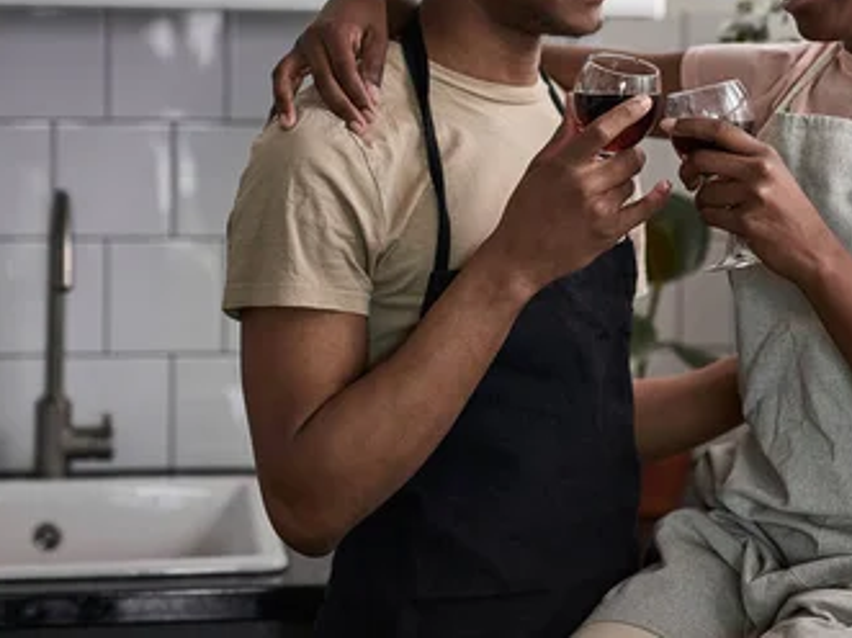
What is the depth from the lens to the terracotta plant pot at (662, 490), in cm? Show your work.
Edge pixels: (656, 459), (656, 520)
Real span across the line of sight ≈ 8.1 cm
Span in the image = 520 − 459 = 61 px
Focal length ≈ 1810 px
Depth = focal length × real span ÷ span in the image = 1810 × 8.1 ÷ 61 = 240.3 cm
